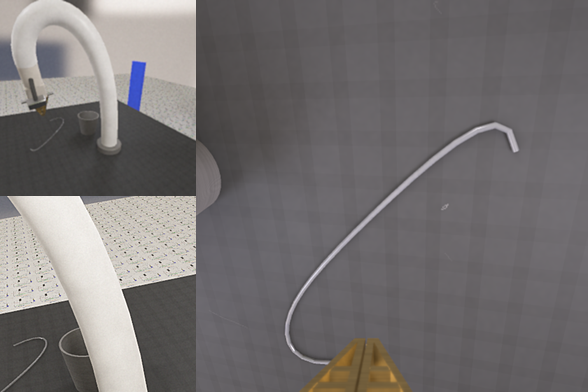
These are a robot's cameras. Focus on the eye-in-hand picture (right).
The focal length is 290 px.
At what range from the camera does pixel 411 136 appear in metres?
0.170

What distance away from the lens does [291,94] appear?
0.582 feet

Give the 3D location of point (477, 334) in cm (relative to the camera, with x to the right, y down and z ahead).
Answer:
(6.2, 10.1, 20.9)

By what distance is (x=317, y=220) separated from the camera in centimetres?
20.5

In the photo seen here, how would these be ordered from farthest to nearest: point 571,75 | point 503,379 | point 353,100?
point 503,379
point 353,100
point 571,75

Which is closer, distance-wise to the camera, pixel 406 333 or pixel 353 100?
pixel 353 100

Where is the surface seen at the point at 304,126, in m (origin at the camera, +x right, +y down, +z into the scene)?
(-0.056, -0.045, 0.183)

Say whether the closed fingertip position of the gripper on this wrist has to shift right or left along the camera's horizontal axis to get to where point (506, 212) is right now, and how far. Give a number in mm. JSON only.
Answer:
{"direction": "right", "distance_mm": 79}

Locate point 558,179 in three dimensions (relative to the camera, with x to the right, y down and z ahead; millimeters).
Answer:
(93, -9, 160)

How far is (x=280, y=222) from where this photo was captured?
0.213 metres

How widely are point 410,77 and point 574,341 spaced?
20.2 centimetres

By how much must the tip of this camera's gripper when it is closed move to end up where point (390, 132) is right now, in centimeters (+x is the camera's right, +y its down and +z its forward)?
(0.9, -9.6, 6.4)

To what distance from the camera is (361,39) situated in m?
0.158

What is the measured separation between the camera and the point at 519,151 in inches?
6.29

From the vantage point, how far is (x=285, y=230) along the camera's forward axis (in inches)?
8.47

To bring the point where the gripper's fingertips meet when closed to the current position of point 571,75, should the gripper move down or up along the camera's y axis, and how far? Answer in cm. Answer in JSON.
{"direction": "up", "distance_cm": 11.8}

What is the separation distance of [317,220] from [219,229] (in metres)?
0.089

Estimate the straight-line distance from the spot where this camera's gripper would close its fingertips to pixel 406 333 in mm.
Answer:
128

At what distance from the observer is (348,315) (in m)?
0.231

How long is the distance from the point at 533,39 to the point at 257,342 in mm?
317

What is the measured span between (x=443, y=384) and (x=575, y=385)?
0.096 metres

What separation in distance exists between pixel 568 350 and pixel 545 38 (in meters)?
0.198

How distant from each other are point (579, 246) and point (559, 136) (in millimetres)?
68

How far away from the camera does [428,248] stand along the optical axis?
0.635ft

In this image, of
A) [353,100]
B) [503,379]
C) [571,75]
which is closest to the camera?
[571,75]

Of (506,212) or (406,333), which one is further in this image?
(406,333)

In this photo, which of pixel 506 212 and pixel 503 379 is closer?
pixel 506 212
